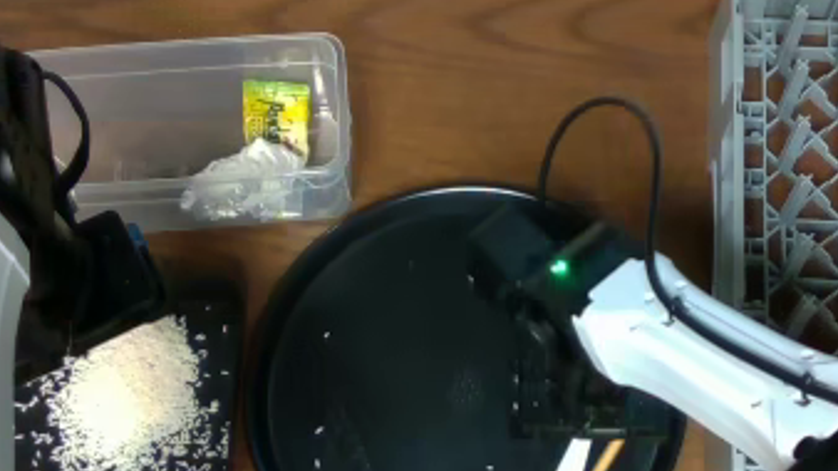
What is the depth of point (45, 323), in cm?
65.1
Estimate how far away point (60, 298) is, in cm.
63.0
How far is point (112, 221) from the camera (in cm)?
69.0
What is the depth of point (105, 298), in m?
0.677
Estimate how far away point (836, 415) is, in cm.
49.8
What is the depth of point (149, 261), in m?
0.705
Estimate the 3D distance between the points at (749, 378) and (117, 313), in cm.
37.5
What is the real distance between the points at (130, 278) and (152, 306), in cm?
2.5
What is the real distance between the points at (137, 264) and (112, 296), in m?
0.024
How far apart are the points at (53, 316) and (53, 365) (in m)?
0.089
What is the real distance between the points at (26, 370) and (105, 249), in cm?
9.0
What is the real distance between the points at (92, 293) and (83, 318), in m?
0.018
